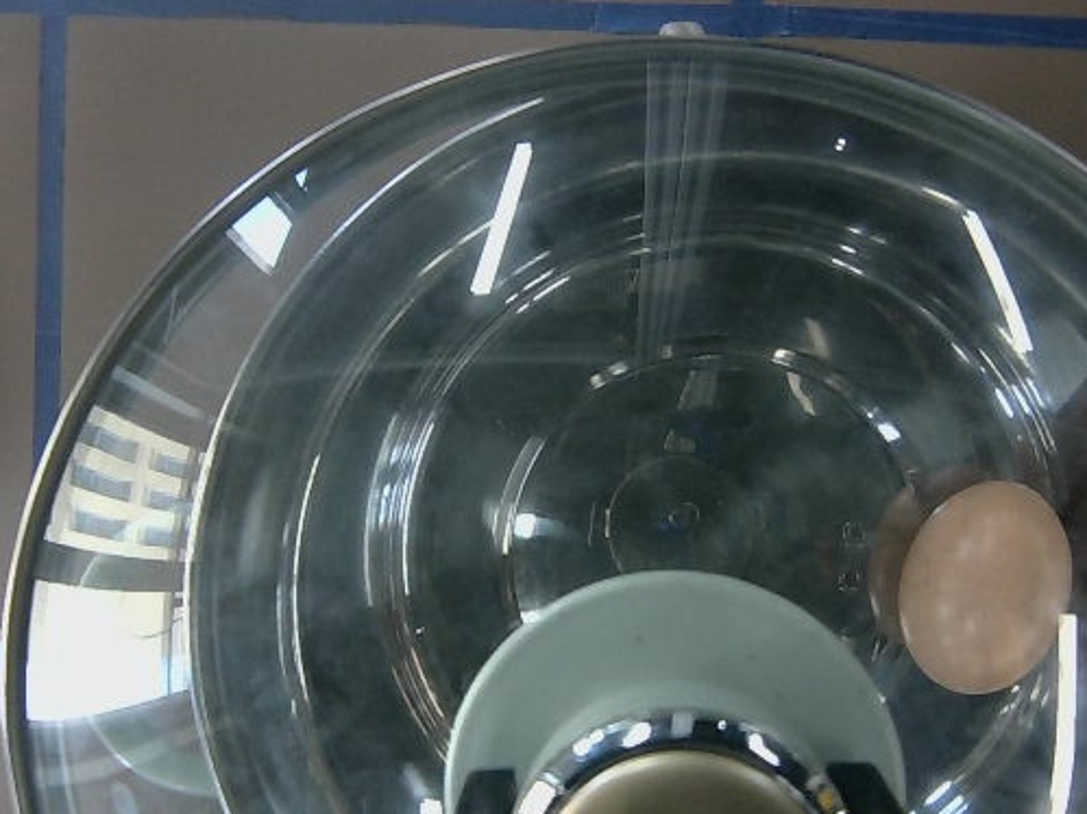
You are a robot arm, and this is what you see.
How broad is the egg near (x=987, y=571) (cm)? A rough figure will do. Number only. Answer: 4
